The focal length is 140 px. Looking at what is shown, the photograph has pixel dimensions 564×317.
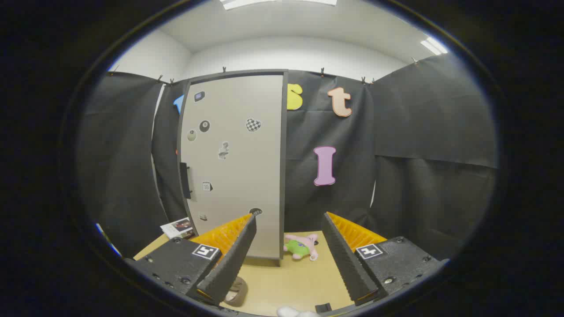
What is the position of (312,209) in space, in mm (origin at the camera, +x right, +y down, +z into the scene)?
(207, 414, 1081)

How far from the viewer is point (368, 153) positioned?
1040 mm

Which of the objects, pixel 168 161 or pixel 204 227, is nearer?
pixel 204 227

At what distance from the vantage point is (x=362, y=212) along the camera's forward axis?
1114 mm

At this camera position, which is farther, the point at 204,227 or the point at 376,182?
the point at 376,182

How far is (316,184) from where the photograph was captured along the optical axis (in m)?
1.05

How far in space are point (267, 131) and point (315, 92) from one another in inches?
31.21

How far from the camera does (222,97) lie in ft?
1.35

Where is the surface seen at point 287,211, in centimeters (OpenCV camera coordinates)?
(1.1, 42.1, 106.7)

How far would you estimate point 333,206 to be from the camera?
3.613 ft

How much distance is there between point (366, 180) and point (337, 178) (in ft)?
0.92

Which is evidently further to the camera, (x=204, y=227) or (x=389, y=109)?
(x=389, y=109)

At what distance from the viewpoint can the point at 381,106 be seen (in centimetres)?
85.7

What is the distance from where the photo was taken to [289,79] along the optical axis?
3.063ft

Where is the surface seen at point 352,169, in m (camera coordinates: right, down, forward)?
(0.526, 0.049, 1.057)

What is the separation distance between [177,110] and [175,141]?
0.32 m

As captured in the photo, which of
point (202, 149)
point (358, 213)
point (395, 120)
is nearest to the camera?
point (202, 149)

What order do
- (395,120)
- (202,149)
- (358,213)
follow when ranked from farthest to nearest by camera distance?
(358,213) > (395,120) > (202,149)

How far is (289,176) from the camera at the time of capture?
1.03m

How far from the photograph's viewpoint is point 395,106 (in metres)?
0.73

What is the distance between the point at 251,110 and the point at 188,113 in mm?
253

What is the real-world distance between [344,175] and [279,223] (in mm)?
775

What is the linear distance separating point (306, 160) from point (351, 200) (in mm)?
559
